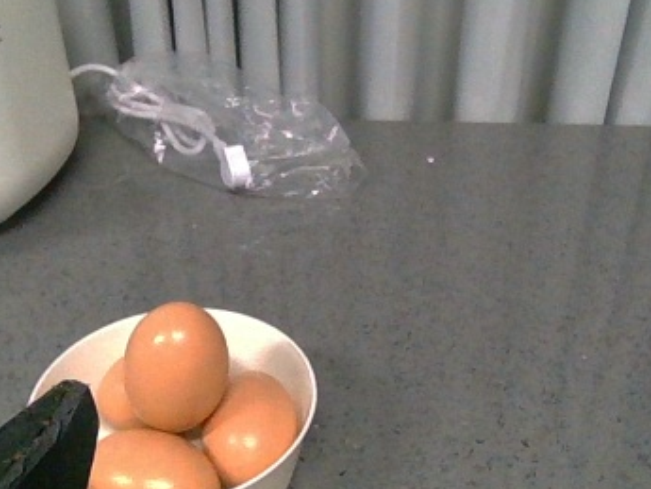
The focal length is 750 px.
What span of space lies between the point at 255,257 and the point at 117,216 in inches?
4.61

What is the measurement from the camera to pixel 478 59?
69.2 centimetres

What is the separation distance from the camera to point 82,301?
45.0cm

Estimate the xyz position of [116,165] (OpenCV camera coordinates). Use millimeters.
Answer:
(-171, -65, 614)

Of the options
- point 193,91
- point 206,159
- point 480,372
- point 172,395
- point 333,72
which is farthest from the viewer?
point 333,72

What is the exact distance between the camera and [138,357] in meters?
0.299

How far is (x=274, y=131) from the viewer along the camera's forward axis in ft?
1.931

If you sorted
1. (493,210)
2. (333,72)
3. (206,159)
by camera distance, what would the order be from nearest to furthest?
(493,210)
(206,159)
(333,72)

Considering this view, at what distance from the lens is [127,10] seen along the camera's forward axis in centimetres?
68.0

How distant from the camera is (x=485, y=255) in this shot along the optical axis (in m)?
0.499

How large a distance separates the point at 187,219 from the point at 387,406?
23.1 centimetres

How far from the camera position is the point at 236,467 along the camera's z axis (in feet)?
0.987

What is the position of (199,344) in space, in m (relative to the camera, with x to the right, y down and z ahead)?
(-0.050, 0.040, 0.300)

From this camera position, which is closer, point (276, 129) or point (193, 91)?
point (276, 129)

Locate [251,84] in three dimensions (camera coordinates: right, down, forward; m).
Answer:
(-0.067, -0.146, 0.681)

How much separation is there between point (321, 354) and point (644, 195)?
1.040 feet

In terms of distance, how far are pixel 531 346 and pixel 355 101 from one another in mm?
386

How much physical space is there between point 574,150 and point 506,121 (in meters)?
0.084

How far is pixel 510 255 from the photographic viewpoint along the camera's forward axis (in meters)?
0.500

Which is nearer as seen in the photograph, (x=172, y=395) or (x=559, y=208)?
(x=172, y=395)

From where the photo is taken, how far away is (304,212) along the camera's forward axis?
0.549m

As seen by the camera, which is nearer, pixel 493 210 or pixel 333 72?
pixel 493 210
